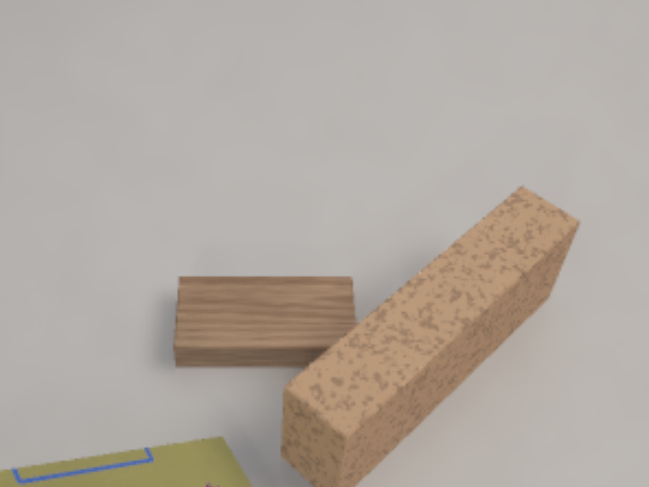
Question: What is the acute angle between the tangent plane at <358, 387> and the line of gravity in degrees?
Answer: 90 deg

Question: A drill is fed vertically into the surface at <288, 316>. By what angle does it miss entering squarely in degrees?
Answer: 0 deg

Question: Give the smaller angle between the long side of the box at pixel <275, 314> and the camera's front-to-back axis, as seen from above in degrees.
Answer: 84 deg

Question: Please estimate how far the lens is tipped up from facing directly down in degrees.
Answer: 42 deg

